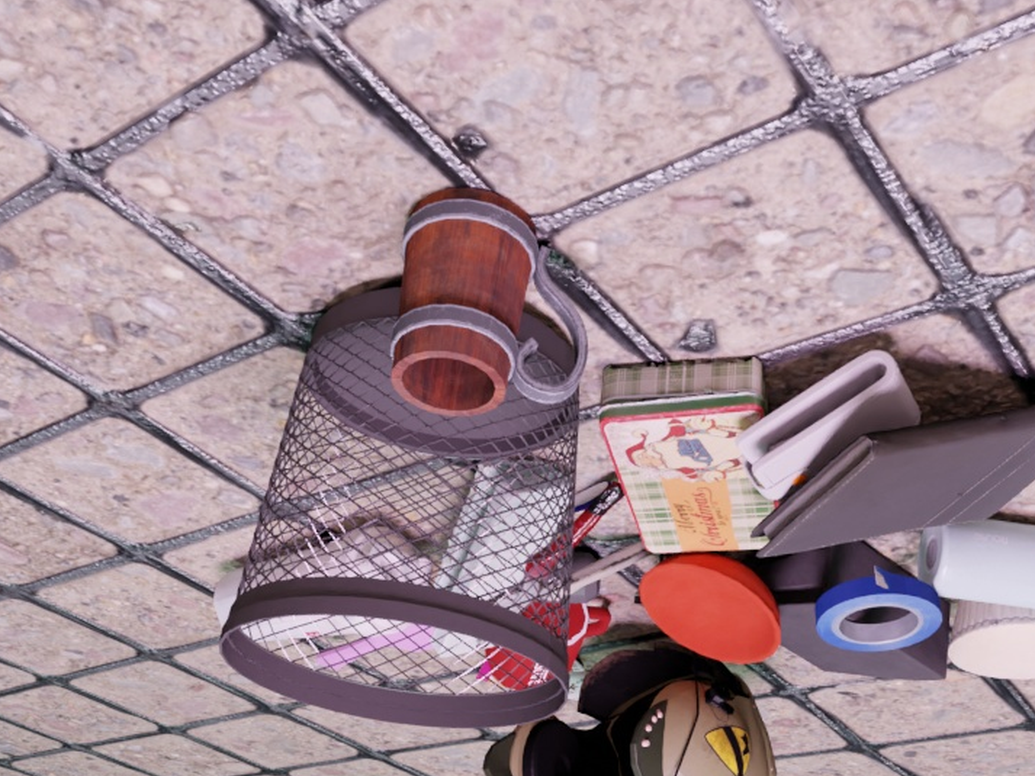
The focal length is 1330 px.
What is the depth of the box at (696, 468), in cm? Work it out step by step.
Edge pixels: (685, 360), (685, 552)
Actual size parallel to the image plane: about 14.0 cm
Size in pixels = 552 - 360 = 192 px
Distance from the camera = focal length * actual size / size in pixels = 1330 * 14.0 / 192 = 97.0 cm
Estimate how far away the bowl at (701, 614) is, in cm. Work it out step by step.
Edge pixels: (642, 578), (781, 642)
Actual size parallel to the image plane: about 12.4 cm
Size in pixels = sqrt((781 - 642)^2 + (642 - 578)^2) = 153 px
Distance from the camera = focal length * actual size / size in pixels = 1330 * 12.4 / 153 = 107.8 cm
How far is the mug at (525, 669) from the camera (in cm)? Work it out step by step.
Edge pixels: (480, 675), (608, 607)
Actual size parallel to the image plane: about 13.3 cm
Size in pixels = sqrt((608 - 480)^2 + (675 - 607)^2) = 145 px
Distance from the camera = focal length * actual size / size in pixels = 1330 * 13.3 / 145 = 122.0 cm
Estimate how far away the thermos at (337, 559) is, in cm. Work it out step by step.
Edge pixels: (220, 625), (426, 556)
Actual size parallel to the image plane: about 19.5 cm
Size in pixels = sqrt((426 - 220)^2 + (625 - 556)^2) = 217 px
Distance from the camera = focal length * actual size / size in pixels = 1330 * 19.5 / 217 = 119.5 cm
